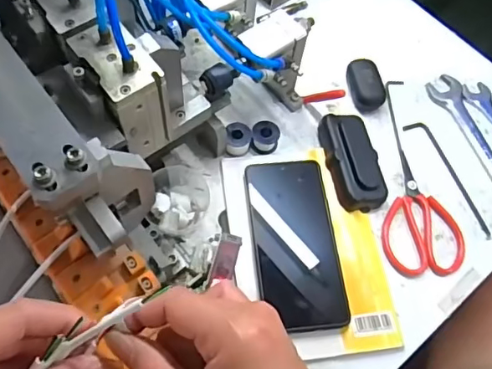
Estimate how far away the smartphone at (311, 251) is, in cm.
48.5
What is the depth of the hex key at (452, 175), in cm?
54.0
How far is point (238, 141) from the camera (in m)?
0.524
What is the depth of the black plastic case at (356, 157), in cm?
52.9
